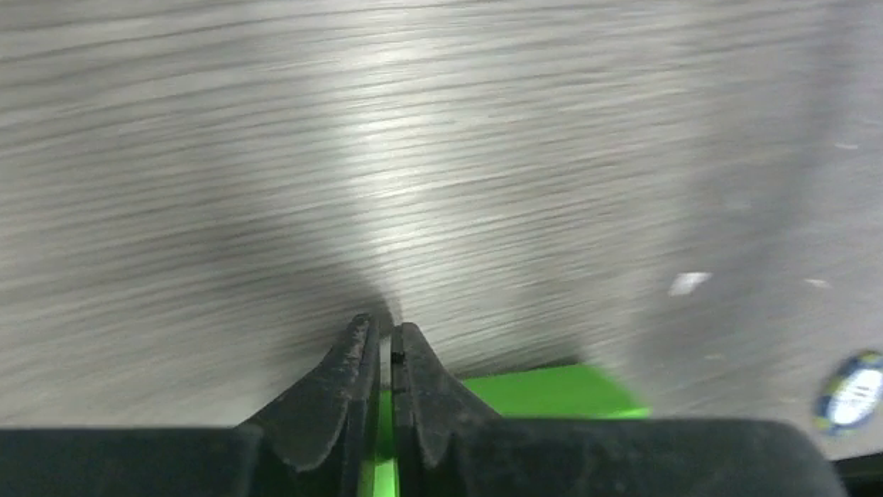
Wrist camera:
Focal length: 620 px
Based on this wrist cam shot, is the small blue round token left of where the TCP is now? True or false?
False
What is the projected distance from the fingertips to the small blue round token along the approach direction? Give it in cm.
4.2 centimetres ahead.
